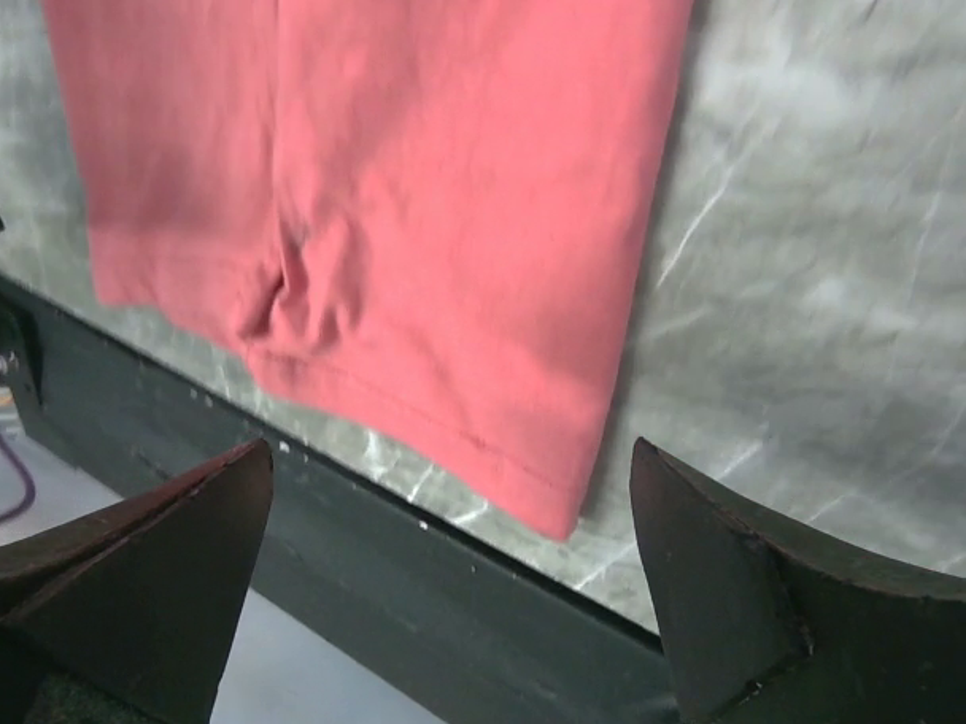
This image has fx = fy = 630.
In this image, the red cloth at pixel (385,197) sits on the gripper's left.
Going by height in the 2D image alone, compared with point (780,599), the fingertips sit higher.
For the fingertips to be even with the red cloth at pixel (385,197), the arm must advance 9 centimetres.
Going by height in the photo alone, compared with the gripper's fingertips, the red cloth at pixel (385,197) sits higher.
